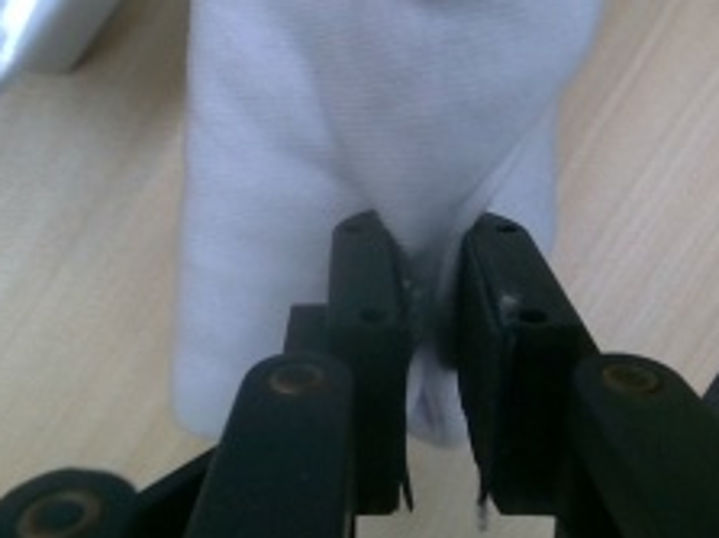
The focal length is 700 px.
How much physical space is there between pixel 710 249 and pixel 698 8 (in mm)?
76

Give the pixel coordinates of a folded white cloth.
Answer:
(369, 95)

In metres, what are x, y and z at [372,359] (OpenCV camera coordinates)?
(0.001, 0.010, 0.079)

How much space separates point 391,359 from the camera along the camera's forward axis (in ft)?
0.26

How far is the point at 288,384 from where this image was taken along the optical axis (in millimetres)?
71

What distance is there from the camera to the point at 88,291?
19.1cm

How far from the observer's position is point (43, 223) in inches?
7.33

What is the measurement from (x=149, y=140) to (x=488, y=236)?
0.386 ft

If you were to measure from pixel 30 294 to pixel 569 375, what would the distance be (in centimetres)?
15.7

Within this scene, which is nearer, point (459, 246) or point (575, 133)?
point (459, 246)

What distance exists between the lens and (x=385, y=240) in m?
0.10

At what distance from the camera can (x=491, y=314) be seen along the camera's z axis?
83mm

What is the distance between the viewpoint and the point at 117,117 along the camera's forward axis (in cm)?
18.5

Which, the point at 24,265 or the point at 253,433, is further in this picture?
the point at 24,265

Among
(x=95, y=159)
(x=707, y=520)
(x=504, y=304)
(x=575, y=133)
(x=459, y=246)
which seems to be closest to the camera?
(x=707, y=520)

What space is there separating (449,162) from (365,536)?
0.15 metres

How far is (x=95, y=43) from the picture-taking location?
0.18 m

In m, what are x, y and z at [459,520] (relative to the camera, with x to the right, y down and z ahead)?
(0.032, 0.079, 0.225)
